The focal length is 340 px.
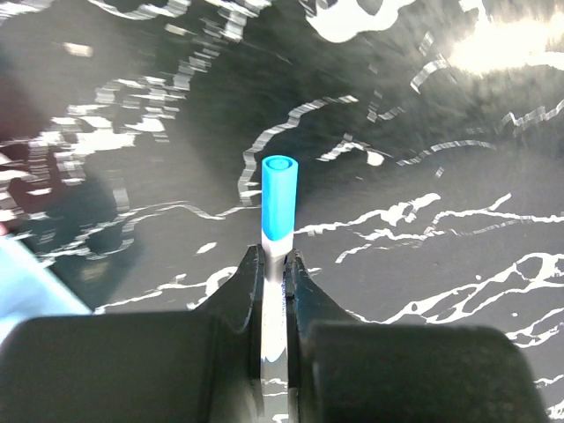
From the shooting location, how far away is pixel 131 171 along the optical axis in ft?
0.524

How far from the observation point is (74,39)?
0.428 ft

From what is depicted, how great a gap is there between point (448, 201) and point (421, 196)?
0.013 metres

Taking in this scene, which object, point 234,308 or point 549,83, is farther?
point 549,83

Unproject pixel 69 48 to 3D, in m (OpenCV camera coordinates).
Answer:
(-0.084, -0.065, 0.132)

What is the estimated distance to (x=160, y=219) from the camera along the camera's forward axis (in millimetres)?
173

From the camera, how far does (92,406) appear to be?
0.029 m

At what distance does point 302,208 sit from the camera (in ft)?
0.541

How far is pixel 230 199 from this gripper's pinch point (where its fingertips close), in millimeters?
39

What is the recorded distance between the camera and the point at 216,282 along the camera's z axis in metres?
0.194

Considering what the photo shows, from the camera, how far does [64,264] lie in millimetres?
194

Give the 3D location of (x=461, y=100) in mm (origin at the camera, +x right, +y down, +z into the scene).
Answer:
(70, -45, 134)

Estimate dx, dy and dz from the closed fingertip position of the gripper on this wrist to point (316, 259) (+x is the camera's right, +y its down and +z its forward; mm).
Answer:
(20, 4, 32)

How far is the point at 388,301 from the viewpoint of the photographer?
0.640 feet

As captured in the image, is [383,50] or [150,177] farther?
[150,177]

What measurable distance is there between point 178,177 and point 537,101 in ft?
0.502

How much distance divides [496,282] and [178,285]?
0.175 m

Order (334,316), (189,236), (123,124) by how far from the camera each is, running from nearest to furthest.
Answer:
(334,316) < (123,124) < (189,236)

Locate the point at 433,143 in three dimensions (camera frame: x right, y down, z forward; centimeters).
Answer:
(6.3, -3.0, 14.4)

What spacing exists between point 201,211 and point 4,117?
94mm

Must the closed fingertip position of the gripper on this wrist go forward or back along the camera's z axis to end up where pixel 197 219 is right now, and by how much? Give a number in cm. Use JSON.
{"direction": "forward", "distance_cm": 2.3}

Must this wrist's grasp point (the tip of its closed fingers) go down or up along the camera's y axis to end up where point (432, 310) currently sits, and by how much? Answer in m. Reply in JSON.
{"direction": "down", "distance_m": 0.036}

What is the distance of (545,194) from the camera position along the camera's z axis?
0.505 feet

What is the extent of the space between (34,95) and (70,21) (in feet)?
0.122

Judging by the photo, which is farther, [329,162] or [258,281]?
[329,162]

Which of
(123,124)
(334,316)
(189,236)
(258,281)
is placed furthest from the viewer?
(189,236)

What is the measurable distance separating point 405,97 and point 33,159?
0.553ft
